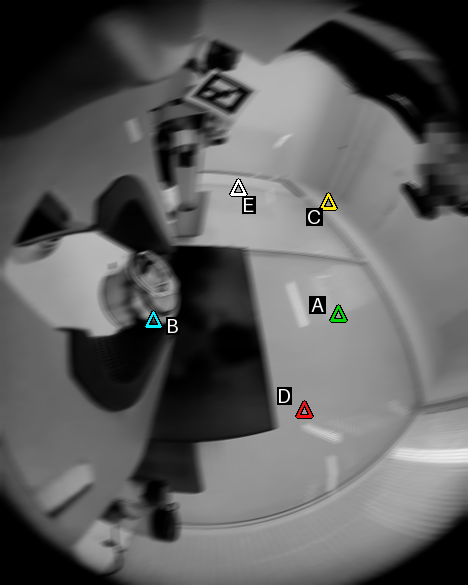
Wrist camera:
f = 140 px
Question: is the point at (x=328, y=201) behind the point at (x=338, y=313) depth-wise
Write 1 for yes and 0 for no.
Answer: 1

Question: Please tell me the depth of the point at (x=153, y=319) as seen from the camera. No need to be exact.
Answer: That's 76 mm.

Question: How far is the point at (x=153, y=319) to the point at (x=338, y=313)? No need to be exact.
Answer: It comes to 805 mm.

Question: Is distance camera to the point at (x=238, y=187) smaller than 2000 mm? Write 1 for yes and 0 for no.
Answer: 1

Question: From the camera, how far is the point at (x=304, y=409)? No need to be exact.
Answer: I'd estimate 379 mm.

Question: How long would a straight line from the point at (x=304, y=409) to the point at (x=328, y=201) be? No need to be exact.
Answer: Approximately 2721 mm.

